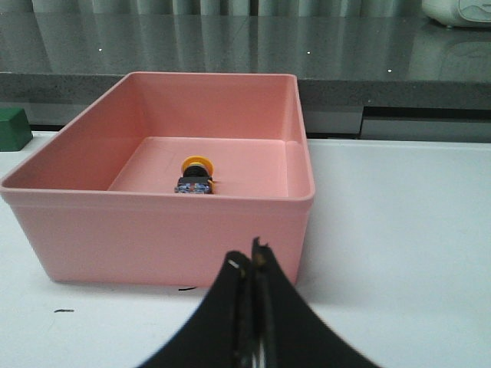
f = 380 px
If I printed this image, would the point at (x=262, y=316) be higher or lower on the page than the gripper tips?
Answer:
lower
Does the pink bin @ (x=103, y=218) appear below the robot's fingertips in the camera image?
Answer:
no
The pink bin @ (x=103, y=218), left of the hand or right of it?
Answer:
left
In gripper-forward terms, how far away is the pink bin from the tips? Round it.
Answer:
16 cm
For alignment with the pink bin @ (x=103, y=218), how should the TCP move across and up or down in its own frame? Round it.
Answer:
left by 11 cm, down by 6 cm
